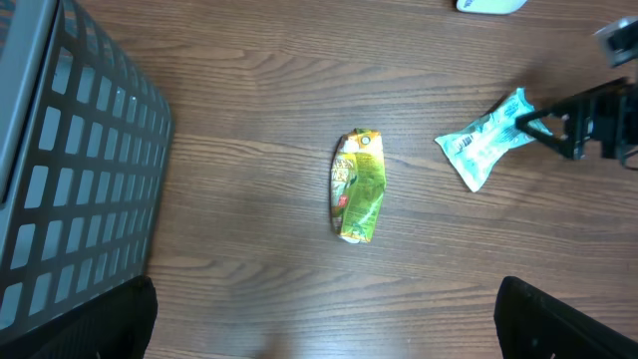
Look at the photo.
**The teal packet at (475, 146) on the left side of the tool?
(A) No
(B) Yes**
(A)

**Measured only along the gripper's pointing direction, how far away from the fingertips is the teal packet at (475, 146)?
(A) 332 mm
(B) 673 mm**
(A)

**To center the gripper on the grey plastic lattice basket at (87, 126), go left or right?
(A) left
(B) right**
(A)

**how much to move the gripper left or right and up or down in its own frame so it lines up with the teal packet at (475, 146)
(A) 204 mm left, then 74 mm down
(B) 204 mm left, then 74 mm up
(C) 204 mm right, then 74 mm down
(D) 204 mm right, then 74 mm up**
(C)

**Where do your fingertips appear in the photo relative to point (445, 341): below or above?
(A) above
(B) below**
(A)

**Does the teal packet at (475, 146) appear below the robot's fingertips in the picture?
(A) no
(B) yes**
(A)

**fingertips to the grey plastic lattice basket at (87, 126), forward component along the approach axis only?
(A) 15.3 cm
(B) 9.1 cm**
(A)

